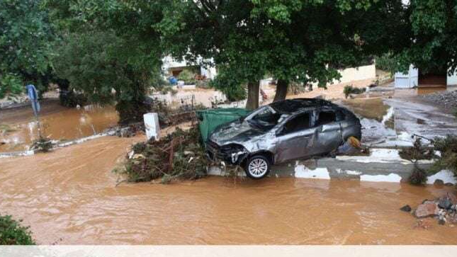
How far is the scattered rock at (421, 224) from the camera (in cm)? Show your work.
Edge pixels: (415, 224), (430, 226)
Real size ≈ 28.7 cm
Apparent size = sqrt((430 - 415)^2 + (226 - 224)^2) = 15 px
Focal length ≈ 390 px
Depth = focal length * real size / apparent size = 390 * 28.7 / 15 = 746.2 cm
